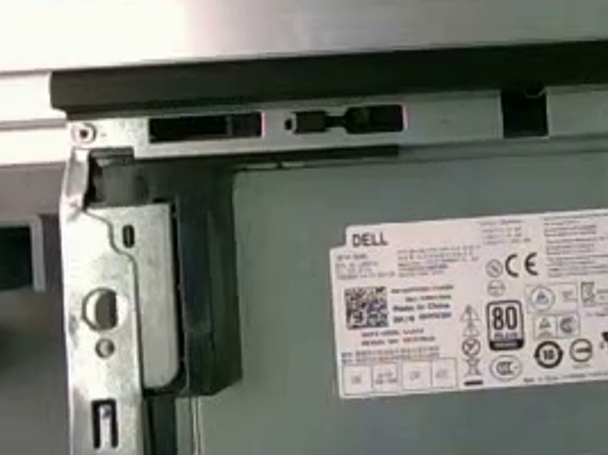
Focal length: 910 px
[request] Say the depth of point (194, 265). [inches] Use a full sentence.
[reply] Measured from the camera, point (194, 265) is 8.6 in away.
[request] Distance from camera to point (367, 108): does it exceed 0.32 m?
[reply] no
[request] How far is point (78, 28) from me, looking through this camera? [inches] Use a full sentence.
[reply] The distance from the camera to point (78, 28) is 15.6 in.
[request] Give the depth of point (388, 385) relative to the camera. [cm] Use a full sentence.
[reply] The z-distance from the camera to point (388, 385) is 22.3 cm.
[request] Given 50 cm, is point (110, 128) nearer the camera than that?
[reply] yes
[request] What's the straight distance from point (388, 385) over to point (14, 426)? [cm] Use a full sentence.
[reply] Between point (388, 385) and point (14, 426), the distance is 22.4 cm.
